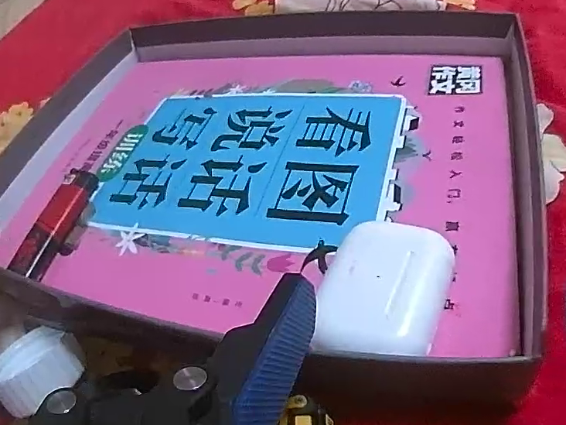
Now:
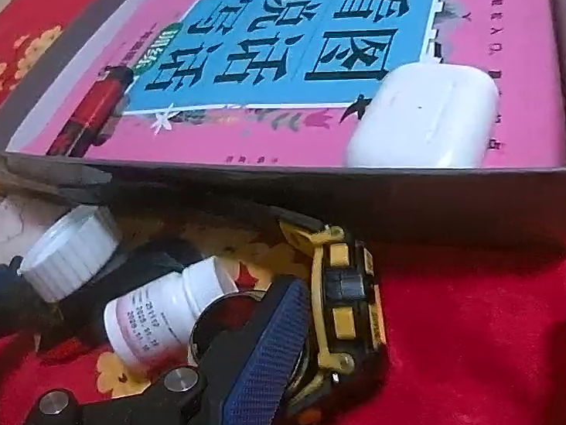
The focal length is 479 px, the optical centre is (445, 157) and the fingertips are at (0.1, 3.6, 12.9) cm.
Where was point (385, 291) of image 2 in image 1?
out of view
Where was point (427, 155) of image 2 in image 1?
[384, 329]
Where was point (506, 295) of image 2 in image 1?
out of view
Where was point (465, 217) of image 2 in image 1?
[419, 387]
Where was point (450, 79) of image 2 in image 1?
[408, 246]
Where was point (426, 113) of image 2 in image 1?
[384, 283]
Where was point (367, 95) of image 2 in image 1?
[328, 242]
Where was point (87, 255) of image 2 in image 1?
[53, 377]
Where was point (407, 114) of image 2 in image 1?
[366, 283]
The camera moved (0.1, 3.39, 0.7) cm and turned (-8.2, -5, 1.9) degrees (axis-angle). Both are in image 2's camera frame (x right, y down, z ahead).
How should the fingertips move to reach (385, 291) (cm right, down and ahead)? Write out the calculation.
In image 1: out of view, so can't triangulate
Depth by eye ≈ 14.5 cm
Right of the camera ≈ -1.9 cm
Down from the camera ≈ 4.2 cm
Offset = (right, down, depth) - fingertips = (-1.9, 4.2, 14.5) - (0.1, 3.6, 12.9) = (-2.0, 0.6, 1.6) cm
Between the fingers? maybe
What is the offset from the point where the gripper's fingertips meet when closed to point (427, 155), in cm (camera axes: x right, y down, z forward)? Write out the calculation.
In image 1: (384, 329)
Lens distortion: too large to triangulate
Depth by eye ≈ 14.0 cm
Right of the camera = (x - centre x) · depth / focal length = (427 - 445) · 14.0 / 479 = -0.5 cm
Down from the camera = (y - centre y) · depth / focal length = (155 - 157) · 14.0 / 479 = -0.1 cm
Offset = (right, down, depth) - fingertips = (-0.5, -0.1, 14.0) - (0.1, 3.6, 12.9) = (-0.6, -3.7, 1.1) cm
Between the fingers? no
